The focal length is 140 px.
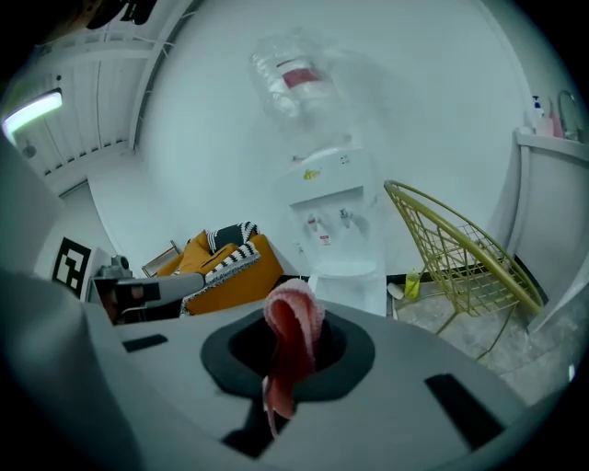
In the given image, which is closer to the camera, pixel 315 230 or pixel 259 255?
pixel 315 230

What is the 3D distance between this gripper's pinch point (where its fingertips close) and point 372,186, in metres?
0.34

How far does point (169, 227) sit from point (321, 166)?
2.51m

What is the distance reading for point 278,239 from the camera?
0.94 metres

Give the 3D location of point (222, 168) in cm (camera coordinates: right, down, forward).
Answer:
(-49.6, -43.8, 84.1)

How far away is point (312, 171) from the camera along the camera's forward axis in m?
0.36

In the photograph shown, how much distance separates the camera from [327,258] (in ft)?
1.81

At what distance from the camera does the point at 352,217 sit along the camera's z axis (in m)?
0.41

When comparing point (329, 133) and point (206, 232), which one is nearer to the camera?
point (329, 133)

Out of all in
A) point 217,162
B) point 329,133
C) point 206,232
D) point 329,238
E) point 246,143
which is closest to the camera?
point 329,133

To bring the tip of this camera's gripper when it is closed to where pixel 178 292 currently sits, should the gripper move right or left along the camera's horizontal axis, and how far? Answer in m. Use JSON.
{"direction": "left", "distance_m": 0.133}

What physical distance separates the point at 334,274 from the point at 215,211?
105.9 centimetres

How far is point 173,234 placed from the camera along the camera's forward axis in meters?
1.80

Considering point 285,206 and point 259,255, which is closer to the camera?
point 285,206

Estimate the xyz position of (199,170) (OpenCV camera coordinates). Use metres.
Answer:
(-0.775, -0.504, 0.945)

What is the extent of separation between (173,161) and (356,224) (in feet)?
5.62

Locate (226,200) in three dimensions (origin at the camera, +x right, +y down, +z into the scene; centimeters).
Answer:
(-50.5, -24.2, 96.1)

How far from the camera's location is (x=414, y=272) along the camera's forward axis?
0.61 meters

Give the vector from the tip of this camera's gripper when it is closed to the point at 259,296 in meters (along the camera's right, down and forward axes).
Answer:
(-0.225, 0.378, 0.762)

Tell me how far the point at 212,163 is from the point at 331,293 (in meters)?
1.16

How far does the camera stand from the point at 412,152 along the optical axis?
376mm

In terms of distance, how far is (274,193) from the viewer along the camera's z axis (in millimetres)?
770

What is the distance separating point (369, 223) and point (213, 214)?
119.0 centimetres

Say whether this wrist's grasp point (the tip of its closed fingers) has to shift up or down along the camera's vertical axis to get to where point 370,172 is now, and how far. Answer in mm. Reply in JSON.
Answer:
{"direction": "up", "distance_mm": 200}

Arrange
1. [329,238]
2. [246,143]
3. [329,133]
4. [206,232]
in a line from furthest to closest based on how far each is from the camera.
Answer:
[206,232] → [246,143] → [329,238] → [329,133]

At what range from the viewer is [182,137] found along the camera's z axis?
0.86 m

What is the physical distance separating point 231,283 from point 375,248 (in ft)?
2.35
